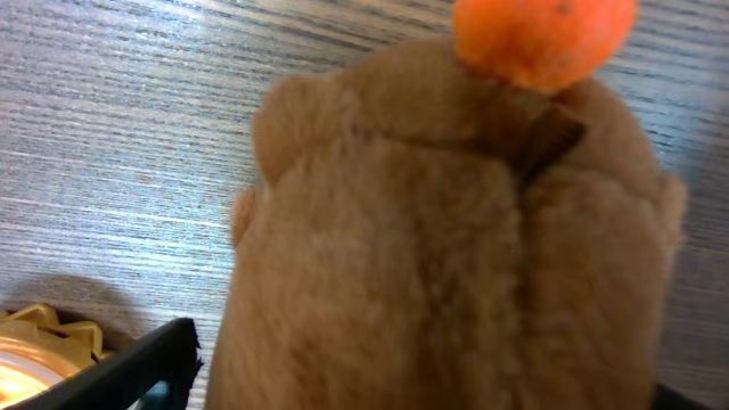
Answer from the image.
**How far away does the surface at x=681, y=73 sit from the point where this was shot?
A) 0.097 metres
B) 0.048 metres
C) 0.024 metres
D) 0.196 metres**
A

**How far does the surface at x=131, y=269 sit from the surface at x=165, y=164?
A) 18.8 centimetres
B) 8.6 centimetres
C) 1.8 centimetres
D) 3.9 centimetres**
D

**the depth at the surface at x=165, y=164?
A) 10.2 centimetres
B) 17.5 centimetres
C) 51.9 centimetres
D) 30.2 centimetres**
A

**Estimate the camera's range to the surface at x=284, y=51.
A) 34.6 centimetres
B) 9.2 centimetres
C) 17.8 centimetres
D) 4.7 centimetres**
B

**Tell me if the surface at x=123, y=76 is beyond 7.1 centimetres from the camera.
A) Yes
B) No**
A

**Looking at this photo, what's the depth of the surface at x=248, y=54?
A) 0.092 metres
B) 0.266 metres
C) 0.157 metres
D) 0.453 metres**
A

